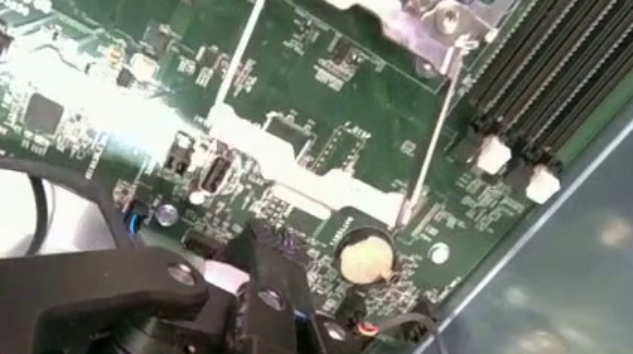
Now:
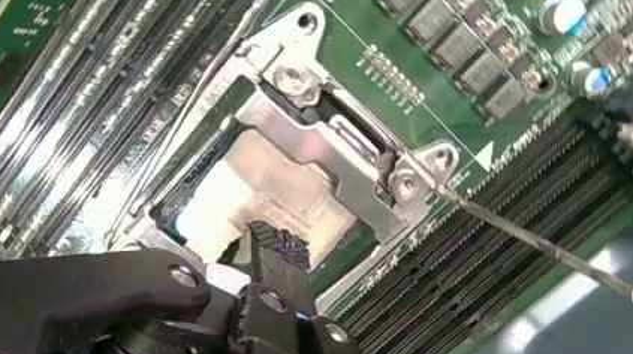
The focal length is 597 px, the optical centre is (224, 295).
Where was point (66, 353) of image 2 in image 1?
on the gripper
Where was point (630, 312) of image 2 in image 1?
out of view
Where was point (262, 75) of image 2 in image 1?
out of view
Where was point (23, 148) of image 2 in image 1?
out of view
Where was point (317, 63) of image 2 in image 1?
out of view
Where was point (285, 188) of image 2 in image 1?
out of view
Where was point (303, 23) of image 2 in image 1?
out of view
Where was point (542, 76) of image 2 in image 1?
out of view
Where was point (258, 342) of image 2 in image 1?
on the gripper
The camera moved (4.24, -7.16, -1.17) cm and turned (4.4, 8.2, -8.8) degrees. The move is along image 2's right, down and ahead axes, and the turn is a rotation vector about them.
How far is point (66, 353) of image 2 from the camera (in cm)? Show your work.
In image 1: it moves with the camera, so can't triangulate
Depth ≈ 9.5 cm
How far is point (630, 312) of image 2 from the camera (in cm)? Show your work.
In image 1: out of view, so can't triangulate
Depth ≈ 17.4 cm
